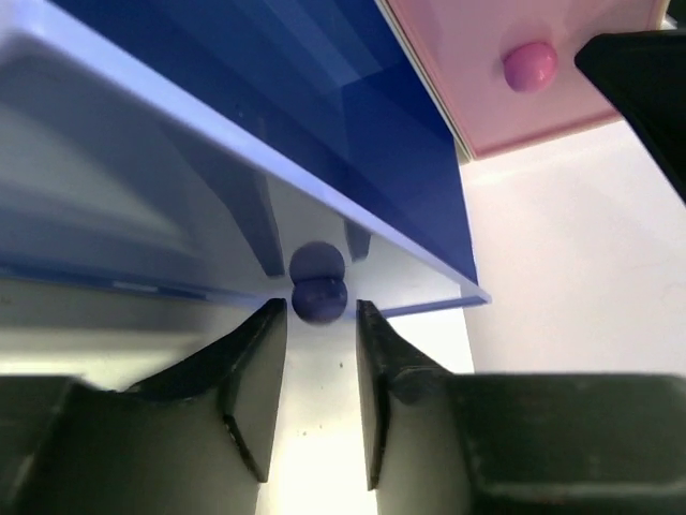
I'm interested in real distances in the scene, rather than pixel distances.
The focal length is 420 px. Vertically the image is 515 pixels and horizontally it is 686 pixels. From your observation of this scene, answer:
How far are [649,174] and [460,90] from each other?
461 millimetres

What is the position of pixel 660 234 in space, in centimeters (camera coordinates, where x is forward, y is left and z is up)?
(48.6, -38.0, 3.2)

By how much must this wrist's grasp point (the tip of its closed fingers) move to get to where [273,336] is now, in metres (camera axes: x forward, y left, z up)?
(-0.022, 0.013, -0.006)

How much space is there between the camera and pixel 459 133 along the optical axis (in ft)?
0.682

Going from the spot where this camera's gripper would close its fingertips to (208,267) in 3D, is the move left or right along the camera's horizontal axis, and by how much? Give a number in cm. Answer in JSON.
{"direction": "left", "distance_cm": 2.8}

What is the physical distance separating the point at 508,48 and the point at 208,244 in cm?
13.3

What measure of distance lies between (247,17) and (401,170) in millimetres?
120

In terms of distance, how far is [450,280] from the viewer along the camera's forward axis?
6.55 inches

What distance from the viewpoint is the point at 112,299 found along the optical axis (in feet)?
0.382

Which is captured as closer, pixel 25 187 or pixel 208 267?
pixel 25 187

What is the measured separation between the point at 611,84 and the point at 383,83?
14.9 centimetres

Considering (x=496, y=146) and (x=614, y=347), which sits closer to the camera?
(x=496, y=146)

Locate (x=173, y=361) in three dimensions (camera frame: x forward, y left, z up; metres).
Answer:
(0.089, 0.034, -0.021)

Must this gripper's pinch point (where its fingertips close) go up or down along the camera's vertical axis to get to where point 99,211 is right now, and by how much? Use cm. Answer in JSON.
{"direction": "up", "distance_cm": 2.5}

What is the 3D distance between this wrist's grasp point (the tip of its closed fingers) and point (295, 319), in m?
0.048

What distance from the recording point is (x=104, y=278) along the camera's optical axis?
0.110m

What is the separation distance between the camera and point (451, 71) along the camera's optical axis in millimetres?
162

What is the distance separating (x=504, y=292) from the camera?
0.555 metres

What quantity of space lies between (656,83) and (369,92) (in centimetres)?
16.9

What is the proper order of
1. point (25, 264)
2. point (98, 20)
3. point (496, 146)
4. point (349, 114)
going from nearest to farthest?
point (25, 264) → point (98, 20) → point (496, 146) → point (349, 114)

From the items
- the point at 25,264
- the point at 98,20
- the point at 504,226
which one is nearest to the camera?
the point at 25,264

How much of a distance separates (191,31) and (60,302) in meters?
0.116

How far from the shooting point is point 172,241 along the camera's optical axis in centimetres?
8.9

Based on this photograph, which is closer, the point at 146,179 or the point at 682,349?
the point at 146,179

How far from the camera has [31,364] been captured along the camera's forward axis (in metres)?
0.096

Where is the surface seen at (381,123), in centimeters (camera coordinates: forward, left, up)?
(27.0, -3.0, 8.8)

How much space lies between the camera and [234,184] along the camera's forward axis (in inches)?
2.54
